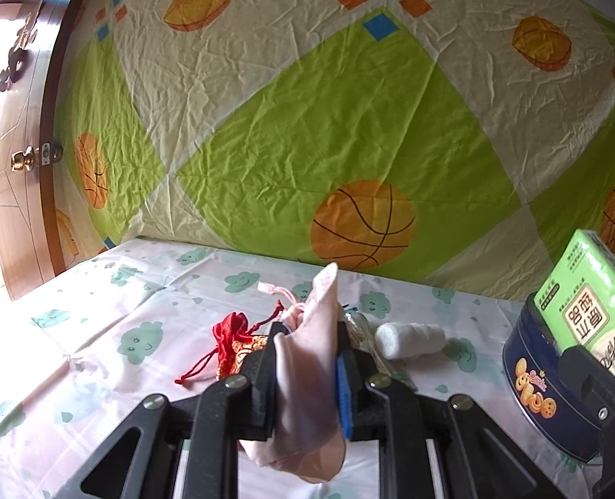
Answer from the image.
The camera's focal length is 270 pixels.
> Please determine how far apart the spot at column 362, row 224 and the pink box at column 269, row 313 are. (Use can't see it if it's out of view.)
can't see it
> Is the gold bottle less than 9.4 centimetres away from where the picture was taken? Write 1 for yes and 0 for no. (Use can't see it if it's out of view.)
can't see it
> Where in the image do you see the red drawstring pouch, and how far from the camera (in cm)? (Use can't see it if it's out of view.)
column 232, row 340, 20.7 centimetres
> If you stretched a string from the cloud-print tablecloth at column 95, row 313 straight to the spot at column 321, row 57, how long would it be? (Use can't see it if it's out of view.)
Approximately 43.1 centimetres.
